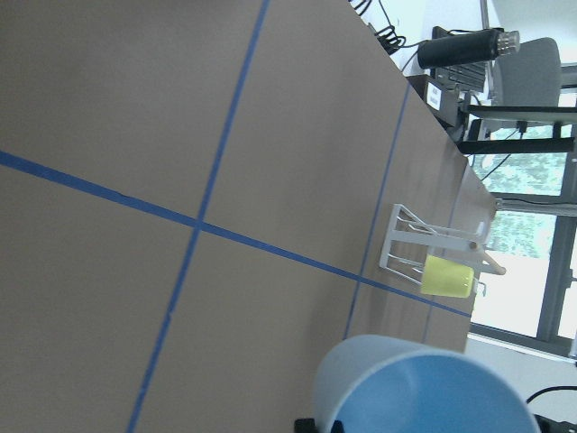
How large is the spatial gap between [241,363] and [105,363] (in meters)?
0.192

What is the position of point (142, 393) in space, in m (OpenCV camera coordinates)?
(-0.153, 0.183, 0.438)

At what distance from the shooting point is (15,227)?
332 mm

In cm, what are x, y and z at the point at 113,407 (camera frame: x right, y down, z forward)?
(-17.4, 18.6, 41.4)

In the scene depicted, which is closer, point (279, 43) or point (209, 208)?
point (209, 208)

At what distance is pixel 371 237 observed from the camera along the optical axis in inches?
31.01

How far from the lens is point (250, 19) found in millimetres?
497

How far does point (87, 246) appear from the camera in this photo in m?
0.378

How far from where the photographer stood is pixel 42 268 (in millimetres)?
351

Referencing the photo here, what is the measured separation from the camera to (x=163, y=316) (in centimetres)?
44.8

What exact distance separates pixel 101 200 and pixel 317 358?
0.448 metres

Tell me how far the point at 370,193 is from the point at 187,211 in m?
0.405

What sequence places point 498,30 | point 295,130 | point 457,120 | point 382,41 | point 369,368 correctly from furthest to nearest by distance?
point 457,120 → point 498,30 → point 382,41 → point 295,130 → point 369,368

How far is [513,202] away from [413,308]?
25.65 inches

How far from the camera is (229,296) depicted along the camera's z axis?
0.520 meters

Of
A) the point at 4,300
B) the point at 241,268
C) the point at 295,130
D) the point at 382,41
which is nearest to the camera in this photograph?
the point at 4,300

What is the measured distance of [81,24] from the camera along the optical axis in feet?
1.161

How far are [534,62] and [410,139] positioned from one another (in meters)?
1.475

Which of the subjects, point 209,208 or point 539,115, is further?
point 539,115

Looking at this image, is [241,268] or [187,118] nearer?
[187,118]

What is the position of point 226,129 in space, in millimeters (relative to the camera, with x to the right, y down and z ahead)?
(-72, -104, 488)

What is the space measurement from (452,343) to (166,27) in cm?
116.1

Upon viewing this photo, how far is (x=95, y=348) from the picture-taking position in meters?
0.394
